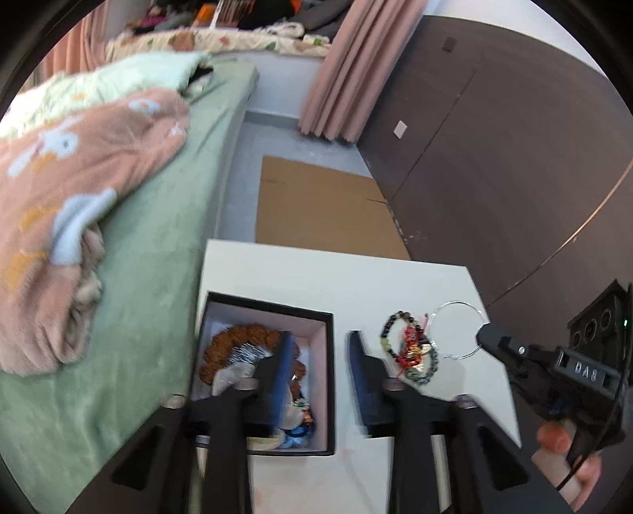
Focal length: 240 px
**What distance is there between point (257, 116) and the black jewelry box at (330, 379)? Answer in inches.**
64.5 in

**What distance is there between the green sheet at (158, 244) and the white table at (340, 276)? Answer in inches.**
8.8 in

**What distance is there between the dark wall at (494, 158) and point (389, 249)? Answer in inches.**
23.4 in

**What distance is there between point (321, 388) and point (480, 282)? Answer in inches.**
29.3 in

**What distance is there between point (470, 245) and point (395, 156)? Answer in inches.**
26.9 in

